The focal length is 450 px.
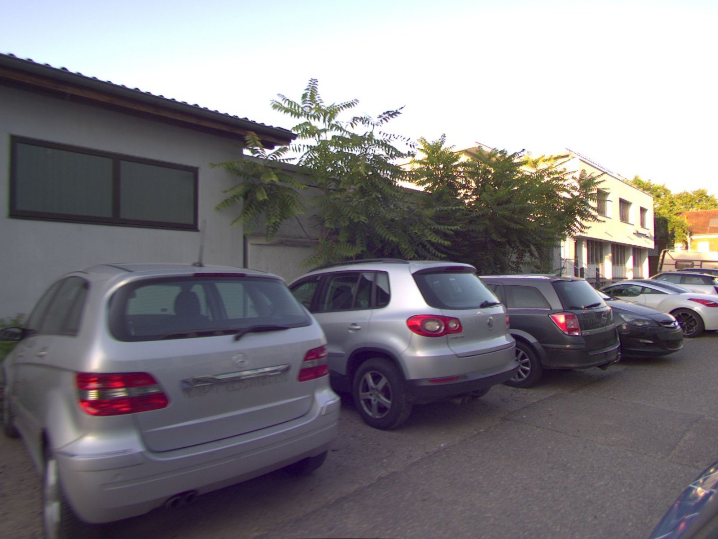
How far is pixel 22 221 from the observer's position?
5.55 metres

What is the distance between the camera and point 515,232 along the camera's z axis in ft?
36.6

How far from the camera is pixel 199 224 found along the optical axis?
23.7 ft

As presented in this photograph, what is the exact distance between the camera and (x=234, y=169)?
7.45 m

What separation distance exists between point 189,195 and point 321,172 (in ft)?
8.10

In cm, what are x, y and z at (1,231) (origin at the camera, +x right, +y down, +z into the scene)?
(-443, -46, 539)

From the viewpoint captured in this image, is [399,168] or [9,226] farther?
[399,168]

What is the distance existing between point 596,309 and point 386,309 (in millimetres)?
3219

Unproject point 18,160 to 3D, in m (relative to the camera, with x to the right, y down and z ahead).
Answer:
(-4.36, -1.34, 5.56)

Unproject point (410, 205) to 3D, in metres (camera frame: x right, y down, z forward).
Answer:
(1.09, -1.30, 9.53)

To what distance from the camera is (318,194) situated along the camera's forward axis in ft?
30.4

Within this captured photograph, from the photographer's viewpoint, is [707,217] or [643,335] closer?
[643,335]

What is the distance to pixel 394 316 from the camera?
4.30 m

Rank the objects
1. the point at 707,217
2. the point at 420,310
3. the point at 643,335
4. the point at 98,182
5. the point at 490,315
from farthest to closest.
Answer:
the point at 707,217, the point at 643,335, the point at 98,182, the point at 490,315, the point at 420,310

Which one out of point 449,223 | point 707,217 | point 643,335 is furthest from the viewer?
point 707,217

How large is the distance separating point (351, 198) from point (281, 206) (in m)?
1.40

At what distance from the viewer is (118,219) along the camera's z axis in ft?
20.9

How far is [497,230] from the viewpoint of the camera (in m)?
10.5

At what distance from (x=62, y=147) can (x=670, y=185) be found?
62000 mm

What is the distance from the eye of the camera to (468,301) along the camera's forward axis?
174 inches

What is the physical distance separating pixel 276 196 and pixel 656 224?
4499 centimetres

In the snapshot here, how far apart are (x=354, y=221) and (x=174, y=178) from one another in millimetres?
3199

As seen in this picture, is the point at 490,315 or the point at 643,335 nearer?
the point at 490,315
